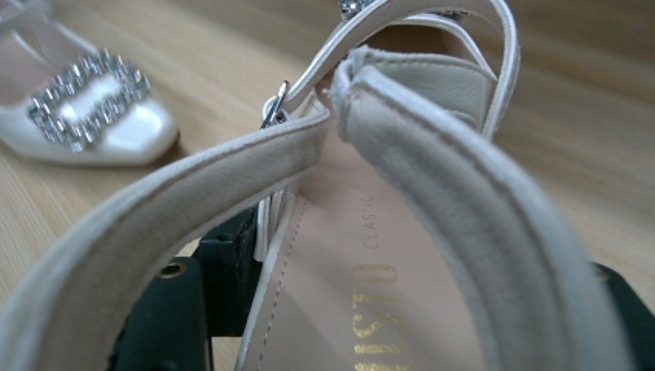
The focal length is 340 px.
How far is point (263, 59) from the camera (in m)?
0.252
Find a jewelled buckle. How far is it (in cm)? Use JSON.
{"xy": [78, 135], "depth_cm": 17.2}
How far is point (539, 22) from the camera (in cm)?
23.3
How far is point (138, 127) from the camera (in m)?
0.177
